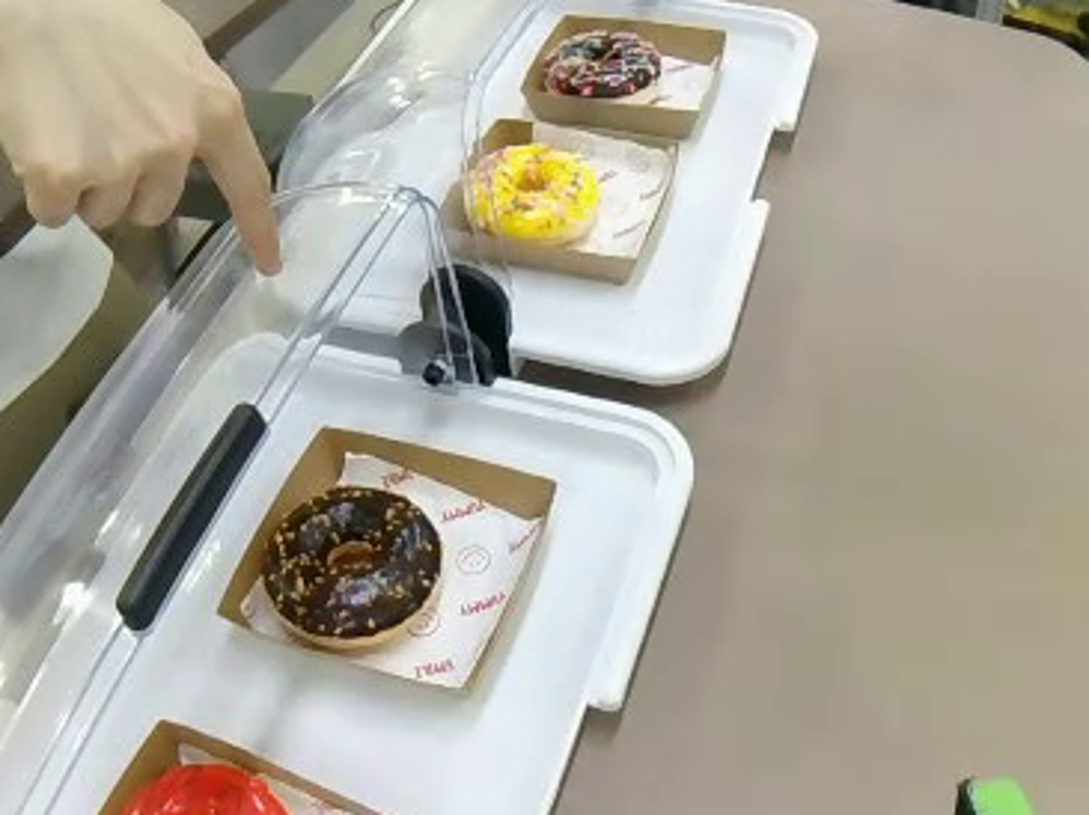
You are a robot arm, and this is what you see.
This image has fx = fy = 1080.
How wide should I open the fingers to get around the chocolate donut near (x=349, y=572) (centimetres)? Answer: 9.3
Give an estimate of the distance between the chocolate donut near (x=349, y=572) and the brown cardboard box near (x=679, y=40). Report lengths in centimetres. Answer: 56.2
